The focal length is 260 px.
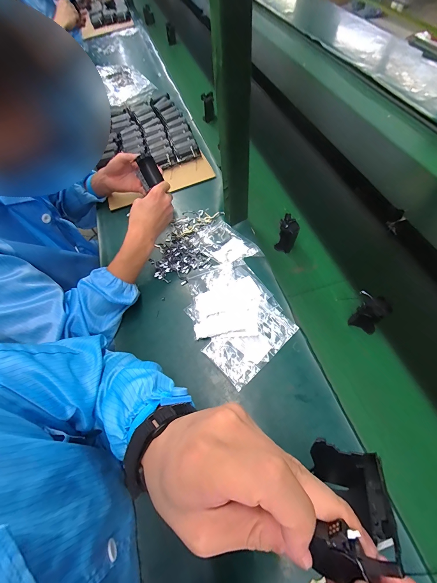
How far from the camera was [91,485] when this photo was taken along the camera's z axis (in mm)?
278

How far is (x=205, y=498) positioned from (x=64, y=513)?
20.1 cm

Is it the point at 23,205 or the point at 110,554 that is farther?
the point at 23,205

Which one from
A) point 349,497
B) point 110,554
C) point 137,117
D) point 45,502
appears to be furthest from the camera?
point 137,117

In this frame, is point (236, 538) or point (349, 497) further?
point (349, 497)

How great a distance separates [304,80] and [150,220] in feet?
3.056

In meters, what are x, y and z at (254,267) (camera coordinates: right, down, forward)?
(0.076, -0.051, 0.541)

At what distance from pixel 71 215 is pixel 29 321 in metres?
0.437

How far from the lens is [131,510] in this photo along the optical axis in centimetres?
34.8

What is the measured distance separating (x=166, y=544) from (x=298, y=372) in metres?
0.303

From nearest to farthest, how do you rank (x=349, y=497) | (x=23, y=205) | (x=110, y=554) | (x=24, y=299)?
(x=349, y=497) → (x=110, y=554) → (x=24, y=299) → (x=23, y=205)

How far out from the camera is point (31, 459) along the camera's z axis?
23.3cm

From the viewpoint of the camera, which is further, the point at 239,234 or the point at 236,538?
the point at 239,234

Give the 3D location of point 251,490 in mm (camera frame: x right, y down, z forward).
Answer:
(15, 92, 118)

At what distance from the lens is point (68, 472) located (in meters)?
0.259

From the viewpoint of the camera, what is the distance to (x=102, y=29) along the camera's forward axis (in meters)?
1.312

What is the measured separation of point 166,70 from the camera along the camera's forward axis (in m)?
0.947

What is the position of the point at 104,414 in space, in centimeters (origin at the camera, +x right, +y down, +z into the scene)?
(-11.6, 12.5, 26.0)

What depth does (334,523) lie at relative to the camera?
137 millimetres

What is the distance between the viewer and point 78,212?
28.95 inches

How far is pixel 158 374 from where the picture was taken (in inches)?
11.37

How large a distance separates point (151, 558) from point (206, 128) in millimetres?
1014

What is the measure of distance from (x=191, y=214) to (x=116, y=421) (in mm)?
499
